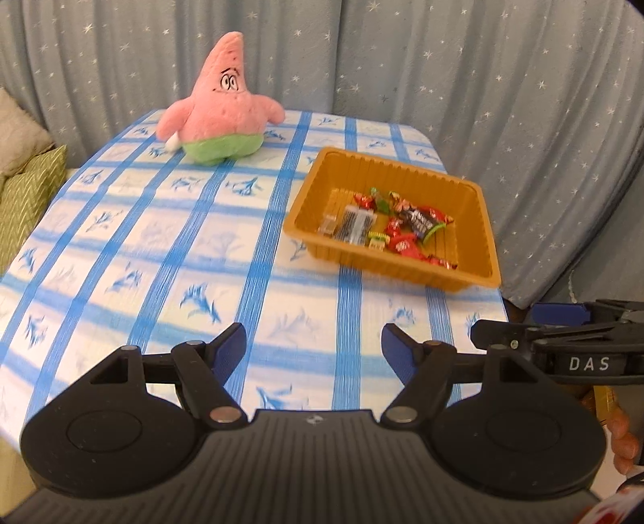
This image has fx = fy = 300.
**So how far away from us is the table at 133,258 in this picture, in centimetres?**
37.3

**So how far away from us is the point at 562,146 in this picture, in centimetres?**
76.5

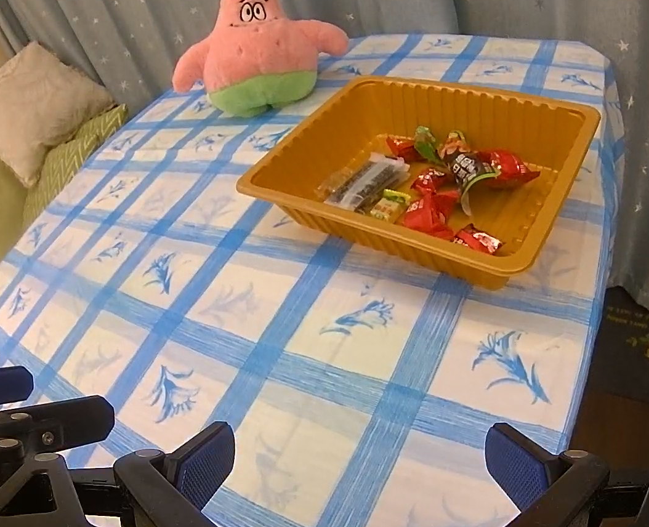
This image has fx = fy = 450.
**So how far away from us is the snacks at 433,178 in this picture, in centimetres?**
41.0

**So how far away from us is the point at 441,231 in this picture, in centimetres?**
36.7

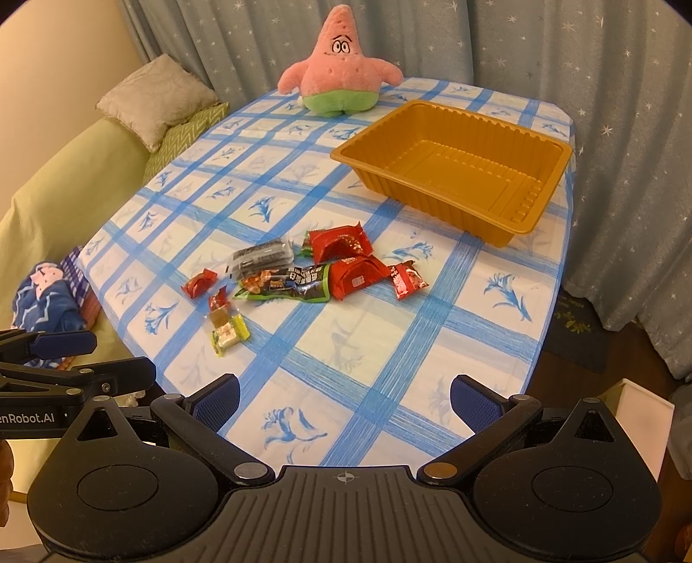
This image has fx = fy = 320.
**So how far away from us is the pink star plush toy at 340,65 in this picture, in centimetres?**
50.1

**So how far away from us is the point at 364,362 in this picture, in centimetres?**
29.5

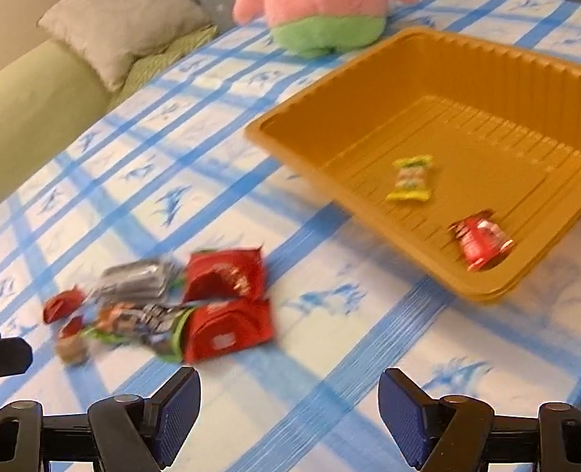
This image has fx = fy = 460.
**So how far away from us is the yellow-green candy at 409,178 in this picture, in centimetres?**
35.0

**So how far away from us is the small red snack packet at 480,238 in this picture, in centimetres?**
27.9

